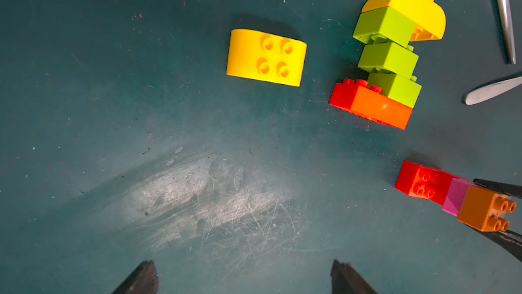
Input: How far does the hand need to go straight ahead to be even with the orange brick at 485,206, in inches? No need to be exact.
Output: 4 inches
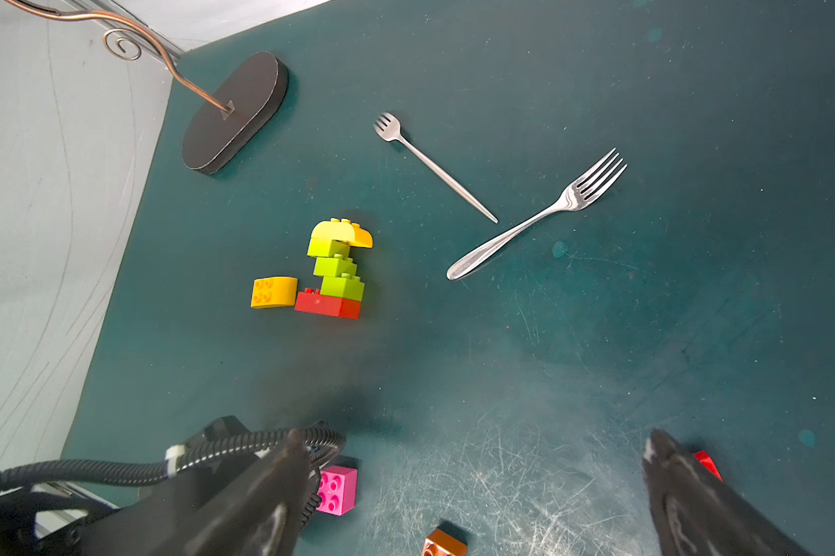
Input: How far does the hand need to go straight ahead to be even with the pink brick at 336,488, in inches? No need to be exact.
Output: 5 inches
